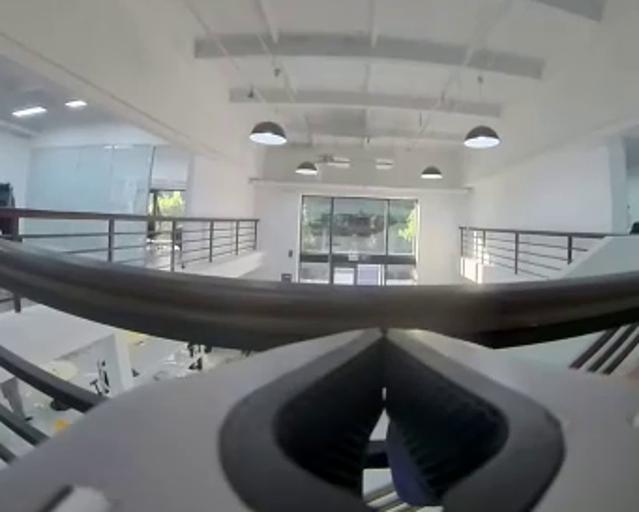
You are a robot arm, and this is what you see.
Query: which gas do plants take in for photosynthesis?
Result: carbon dioxide
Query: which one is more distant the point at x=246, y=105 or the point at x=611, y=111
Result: the point at x=246, y=105
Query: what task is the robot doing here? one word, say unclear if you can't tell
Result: Unclear
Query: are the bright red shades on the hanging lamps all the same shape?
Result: The hanging lamp shades are dark grey or black, not bright red, and they all look dome-shaped.
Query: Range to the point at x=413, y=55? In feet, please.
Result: 10.3ft
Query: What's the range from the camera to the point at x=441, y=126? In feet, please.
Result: 17.3ft
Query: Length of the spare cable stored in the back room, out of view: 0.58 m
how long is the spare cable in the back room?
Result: The spare cable is 0.58 m long.
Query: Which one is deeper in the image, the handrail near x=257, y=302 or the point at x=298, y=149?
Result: the point at x=298, y=149
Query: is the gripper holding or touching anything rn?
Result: nothing clearly visible
